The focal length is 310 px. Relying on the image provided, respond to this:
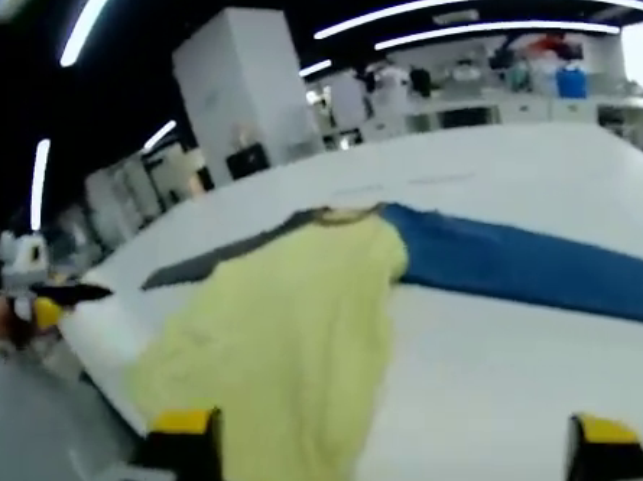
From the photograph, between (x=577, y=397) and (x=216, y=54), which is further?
(x=216, y=54)

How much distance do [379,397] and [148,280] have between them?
682 mm

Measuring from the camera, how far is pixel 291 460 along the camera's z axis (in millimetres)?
162

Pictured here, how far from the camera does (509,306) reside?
8.25 inches

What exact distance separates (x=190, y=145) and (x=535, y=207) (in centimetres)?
380.5

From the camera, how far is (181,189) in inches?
214.82

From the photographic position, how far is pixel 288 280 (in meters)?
0.379

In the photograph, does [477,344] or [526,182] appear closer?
[477,344]

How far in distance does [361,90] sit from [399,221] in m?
2.453

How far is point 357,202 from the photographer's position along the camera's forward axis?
0.571m

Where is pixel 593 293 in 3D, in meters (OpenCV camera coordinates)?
(0.224, 0.039, 0.174)

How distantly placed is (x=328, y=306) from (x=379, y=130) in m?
2.429

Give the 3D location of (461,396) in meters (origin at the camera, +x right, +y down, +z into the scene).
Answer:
(0.087, 0.101, 0.160)

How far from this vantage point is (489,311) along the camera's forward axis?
21.6 cm

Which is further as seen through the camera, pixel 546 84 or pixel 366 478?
pixel 546 84

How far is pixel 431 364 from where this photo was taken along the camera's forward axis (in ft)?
0.636

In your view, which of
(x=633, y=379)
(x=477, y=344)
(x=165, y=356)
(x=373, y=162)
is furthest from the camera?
(x=373, y=162)

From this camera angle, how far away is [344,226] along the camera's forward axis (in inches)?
18.68

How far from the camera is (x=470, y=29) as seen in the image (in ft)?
15.662

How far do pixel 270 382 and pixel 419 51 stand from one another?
7127 mm

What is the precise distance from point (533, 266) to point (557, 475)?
203mm

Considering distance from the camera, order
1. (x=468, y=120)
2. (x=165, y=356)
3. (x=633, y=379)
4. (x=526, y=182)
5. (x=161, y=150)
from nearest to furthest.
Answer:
1. (x=633, y=379)
2. (x=165, y=356)
3. (x=526, y=182)
4. (x=468, y=120)
5. (x=161, y=150)

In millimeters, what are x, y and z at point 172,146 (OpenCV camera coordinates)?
(-2938, -1831, 5155)
